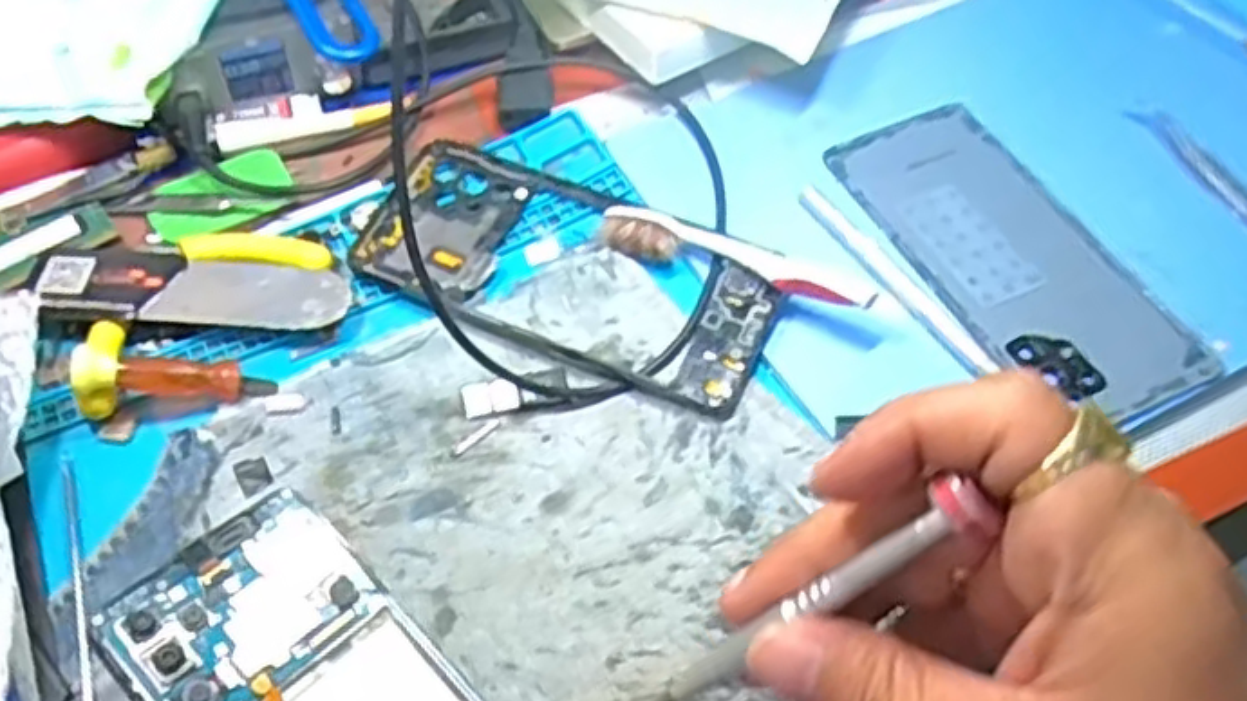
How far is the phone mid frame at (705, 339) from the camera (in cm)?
39.3
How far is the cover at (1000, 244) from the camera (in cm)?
39.8
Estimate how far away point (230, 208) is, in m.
0.412
